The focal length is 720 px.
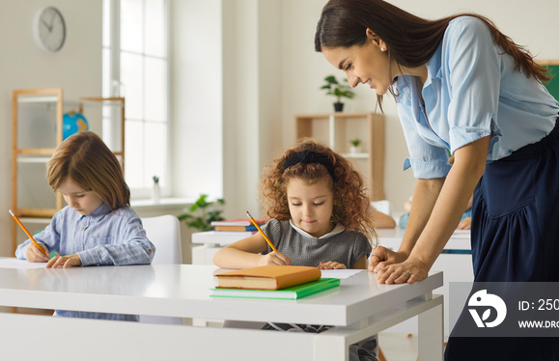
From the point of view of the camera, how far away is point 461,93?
1.29 m

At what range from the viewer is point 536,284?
4.46ft

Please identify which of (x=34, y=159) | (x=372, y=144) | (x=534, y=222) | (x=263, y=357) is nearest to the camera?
(x=263, y=357)

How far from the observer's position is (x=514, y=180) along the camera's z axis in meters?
1.40

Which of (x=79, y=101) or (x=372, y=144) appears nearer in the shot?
(x=79, y=101)

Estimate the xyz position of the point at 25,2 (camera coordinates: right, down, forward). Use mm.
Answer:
(-1446, -1015, 4136)

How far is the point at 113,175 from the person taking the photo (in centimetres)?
203

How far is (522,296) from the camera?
1373 millimetres

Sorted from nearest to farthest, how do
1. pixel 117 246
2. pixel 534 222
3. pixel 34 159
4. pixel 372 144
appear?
1. pixel 534 222
2. pixel 117 246
3. pixel 34 159
4. pixel 372 144

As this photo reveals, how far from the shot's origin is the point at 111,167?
2023 millimetres

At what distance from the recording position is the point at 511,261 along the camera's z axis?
1.39m

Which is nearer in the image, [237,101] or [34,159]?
[34,159]

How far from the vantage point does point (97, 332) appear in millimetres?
1273

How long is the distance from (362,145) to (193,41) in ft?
5.33

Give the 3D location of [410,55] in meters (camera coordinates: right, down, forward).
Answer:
(0.25, -0.24, 1.39)

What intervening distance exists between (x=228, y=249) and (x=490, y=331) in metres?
0.69

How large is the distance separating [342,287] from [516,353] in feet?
1.24

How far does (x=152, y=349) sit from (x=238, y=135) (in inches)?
190

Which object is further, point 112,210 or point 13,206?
point 13,206

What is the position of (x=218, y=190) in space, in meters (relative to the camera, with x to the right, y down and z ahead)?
(-0.49, 0.08, 5.78)

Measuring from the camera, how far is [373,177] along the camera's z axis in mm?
5695

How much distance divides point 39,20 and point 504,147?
3.46 meters

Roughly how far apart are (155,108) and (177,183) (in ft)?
2.09
